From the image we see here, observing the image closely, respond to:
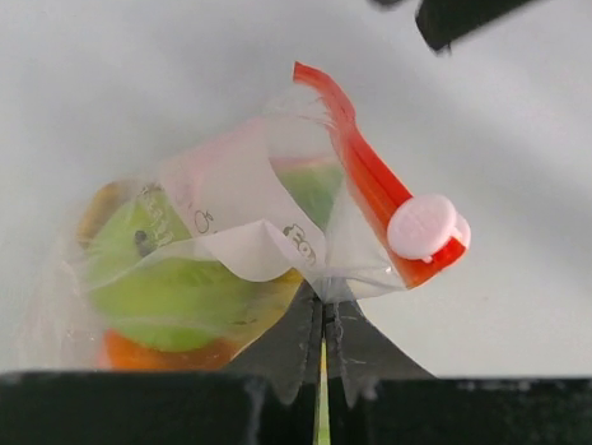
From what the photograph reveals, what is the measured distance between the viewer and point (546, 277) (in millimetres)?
328

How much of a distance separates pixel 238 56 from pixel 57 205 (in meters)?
0.16

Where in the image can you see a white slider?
(425,226)

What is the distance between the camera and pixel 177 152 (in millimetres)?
345

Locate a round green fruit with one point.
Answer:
[161, 283]

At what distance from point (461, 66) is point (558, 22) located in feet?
0.29

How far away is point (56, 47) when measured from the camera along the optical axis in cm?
36.2

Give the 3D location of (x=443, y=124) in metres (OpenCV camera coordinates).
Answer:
(0.105, -0.070, 0.349)

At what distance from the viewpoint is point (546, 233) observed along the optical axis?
13.15 inches

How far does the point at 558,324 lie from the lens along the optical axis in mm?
323

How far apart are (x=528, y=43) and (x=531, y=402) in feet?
1.29

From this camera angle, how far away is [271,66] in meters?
0.36

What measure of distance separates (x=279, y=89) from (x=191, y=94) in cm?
6.1

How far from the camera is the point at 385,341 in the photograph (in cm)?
9.7

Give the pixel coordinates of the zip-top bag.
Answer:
(250,226)

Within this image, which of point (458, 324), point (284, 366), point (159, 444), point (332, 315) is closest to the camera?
point (159, 444)

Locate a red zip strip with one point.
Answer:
(364, 168)

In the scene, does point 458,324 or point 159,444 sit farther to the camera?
point 458,324

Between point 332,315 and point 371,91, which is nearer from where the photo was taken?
point 332,315

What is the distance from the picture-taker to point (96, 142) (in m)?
0.35

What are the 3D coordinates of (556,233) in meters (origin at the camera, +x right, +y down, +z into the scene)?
(0.181, 0.007, 0.334)
